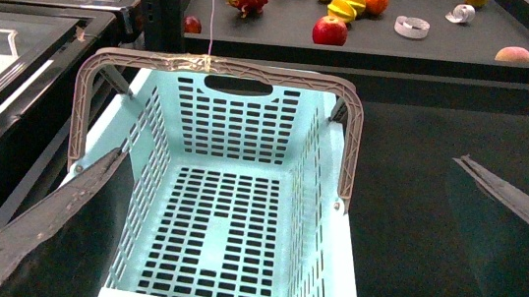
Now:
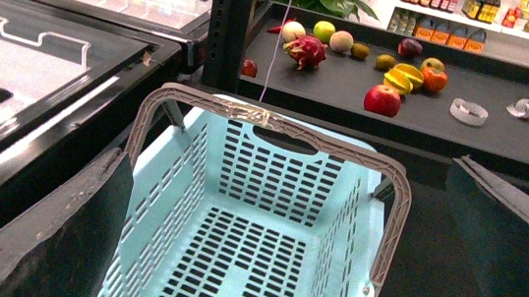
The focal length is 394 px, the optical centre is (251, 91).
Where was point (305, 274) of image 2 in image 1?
[283, 208]
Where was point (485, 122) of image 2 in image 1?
[427, 33]
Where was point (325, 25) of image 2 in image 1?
out of view
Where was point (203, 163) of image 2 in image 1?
[162, 127]
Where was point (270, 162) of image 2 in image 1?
[229, 111]
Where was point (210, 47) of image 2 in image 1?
[146, 10]
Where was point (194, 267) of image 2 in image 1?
[175, 228]
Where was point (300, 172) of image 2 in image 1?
[260, 114]
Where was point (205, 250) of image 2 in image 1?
[183, 209]
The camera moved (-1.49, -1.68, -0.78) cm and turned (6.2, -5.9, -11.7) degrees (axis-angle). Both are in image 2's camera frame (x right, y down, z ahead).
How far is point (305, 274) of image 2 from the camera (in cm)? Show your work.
Match in image 1: (283, 208)
Lens distortion: small
With the camera's turn undone = (283, 208) rotated by (-6.2, 5.9, 11.7) degrees = (296, 266)
Shift in x = 296 - 305 = -9 px, too small to triangulate
Depth by eye ≈ 60.3 cm
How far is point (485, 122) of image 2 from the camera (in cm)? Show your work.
Match in image 1: (427, 33)
Lens distortion: small
With the camera's turn undone = (427, 33) rotated by (-6.2, 5.9, 11.7) degrees = (481, 117)
Shift in y = 117 - 122 = -5 px, too small to triangulate
Depth by eye ≈ 119.2 cm
